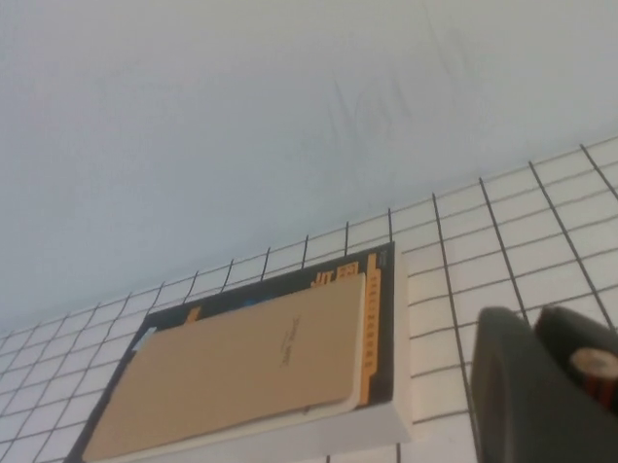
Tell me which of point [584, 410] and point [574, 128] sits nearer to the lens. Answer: point [584, 410]
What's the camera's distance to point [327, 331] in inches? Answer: 16.7 in
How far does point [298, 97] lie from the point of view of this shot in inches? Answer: 22.6 in
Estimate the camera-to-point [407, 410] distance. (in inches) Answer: 14.8 in
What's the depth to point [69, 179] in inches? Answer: 25.6 in
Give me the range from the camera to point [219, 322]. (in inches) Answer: 19.8 in
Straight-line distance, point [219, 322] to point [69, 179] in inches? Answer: 10.8 in
